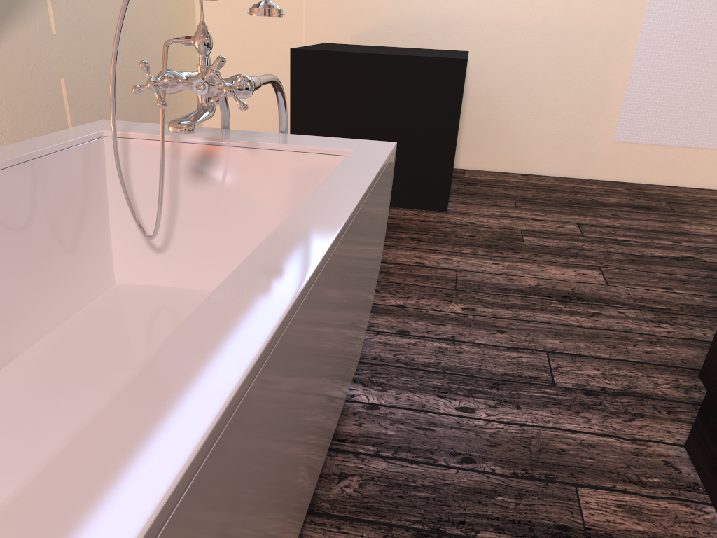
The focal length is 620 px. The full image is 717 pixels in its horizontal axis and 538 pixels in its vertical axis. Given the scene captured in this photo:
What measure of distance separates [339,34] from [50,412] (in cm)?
359

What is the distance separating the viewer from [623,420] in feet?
5.43

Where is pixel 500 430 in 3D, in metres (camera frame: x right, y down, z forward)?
(0.36, 0.35, 1.59)

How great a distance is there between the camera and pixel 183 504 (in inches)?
17.1

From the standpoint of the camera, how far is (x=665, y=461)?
1.51 m

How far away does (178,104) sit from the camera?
4098 millimetres

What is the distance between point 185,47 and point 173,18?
0.23 m

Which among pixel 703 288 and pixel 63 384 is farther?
pixel 703 288

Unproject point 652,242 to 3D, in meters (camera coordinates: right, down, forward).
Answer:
(1.44, -0.25, 3.03)

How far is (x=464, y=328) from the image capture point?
6.88 ft

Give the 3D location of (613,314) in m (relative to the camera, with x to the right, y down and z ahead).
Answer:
(0.92, 0.07, 2.25)

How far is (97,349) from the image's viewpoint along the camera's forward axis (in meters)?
1.28

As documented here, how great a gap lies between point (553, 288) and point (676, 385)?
2.29 ft

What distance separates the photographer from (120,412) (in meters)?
0.48

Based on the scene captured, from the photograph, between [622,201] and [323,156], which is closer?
[323,156]

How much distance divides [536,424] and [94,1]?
2.91 m

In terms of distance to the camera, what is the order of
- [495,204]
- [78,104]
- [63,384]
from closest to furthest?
[63,384]
[78,104]
[495,204]

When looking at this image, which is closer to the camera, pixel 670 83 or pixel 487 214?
pixel 487 214

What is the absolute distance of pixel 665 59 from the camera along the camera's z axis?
12.5 feet

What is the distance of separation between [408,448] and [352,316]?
1.54 ft

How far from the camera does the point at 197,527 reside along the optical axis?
0.47 meters

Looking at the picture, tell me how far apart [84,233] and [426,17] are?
316 cm

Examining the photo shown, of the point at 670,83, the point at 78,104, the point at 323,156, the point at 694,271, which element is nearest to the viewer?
the point at 323,156
